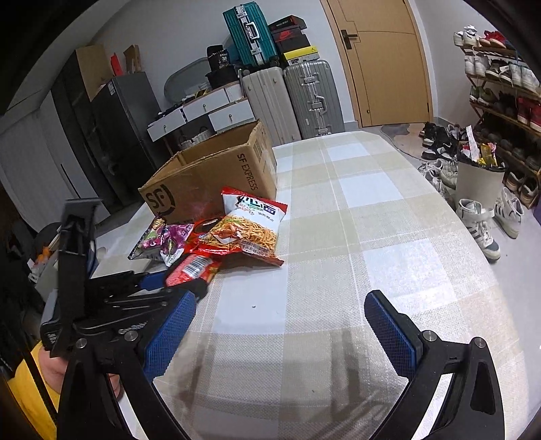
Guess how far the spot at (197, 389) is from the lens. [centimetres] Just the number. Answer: 12.9
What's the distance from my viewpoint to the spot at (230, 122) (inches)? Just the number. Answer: 57.1
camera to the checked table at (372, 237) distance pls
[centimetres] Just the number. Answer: 19.8
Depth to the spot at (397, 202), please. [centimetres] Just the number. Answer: 22.2
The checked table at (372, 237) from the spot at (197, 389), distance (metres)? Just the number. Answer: 0.220
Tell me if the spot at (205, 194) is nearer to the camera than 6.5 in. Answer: No
